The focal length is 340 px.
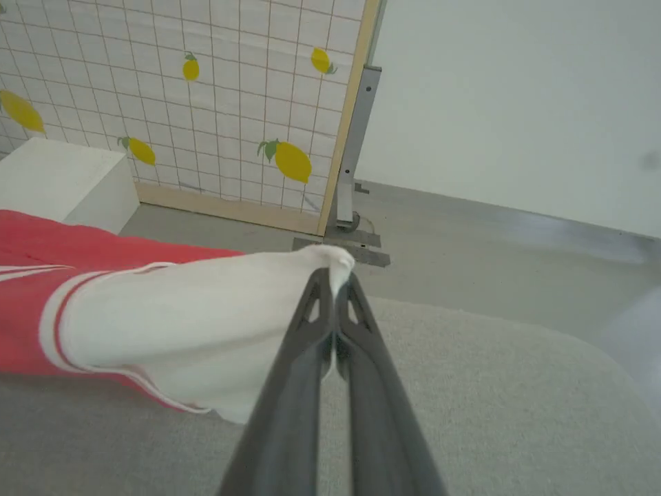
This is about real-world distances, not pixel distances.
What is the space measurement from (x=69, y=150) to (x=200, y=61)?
387mm

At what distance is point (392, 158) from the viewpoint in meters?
0.92

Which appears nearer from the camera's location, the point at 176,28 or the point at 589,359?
the point at 589,359

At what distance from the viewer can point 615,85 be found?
752mm

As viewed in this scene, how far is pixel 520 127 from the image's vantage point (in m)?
0.84

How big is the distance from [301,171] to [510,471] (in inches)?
25.23

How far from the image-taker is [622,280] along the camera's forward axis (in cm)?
99.7

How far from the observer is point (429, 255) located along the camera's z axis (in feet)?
3.04

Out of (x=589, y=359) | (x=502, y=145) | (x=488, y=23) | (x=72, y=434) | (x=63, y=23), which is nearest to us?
(x=72, y=434)

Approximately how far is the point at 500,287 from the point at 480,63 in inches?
21.35

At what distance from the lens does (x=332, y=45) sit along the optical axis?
22.48 inches

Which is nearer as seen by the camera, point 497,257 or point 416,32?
point 416,32

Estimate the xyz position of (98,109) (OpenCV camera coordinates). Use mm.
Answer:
(-481, -289, 674)

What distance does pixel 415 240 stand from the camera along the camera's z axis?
96.4cm

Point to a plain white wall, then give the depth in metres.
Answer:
(569, 104), 0.790 metres

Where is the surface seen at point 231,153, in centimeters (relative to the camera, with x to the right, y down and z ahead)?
(-21.8, -20.6, 73.3)

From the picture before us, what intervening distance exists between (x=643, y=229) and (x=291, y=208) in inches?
42.22

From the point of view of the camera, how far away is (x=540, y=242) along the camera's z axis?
106.2cm
